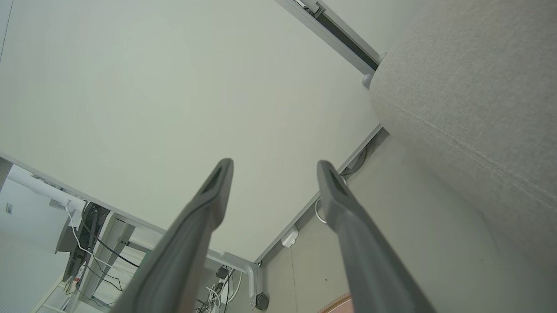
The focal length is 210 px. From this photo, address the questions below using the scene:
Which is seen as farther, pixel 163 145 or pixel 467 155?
pixel 163 145

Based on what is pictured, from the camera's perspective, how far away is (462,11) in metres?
0.262

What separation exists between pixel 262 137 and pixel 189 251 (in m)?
0.701

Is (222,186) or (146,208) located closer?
(222,186)

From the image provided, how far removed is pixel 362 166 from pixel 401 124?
54.3 cm

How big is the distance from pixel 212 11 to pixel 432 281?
2.858 ft

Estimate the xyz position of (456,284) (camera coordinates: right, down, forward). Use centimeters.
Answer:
(36.7, 26.2, 40.9)

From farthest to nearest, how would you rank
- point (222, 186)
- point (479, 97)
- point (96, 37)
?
point (96, 37), point (479, 97), point (222, 186)

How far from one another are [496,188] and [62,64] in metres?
1.004

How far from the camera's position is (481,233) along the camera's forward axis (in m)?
0.416

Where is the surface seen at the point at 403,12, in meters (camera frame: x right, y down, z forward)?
(0.380, -0.429, 0.610)

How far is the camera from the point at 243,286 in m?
1.167

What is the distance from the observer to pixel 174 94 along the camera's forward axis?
674 millimetres

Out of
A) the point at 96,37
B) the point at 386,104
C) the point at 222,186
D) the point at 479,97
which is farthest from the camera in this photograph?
the point at 96,37

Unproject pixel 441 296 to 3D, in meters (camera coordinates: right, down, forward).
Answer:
(0.344, 0.294, 0.420)

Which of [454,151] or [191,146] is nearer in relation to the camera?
[454,151]

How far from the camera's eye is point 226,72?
2.152 feet

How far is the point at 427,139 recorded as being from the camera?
27.1 cm

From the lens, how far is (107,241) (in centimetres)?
96.1

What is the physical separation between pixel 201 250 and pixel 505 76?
0.283 m

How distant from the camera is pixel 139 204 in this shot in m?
0.851

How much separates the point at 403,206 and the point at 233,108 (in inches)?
23.75

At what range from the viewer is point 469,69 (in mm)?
221
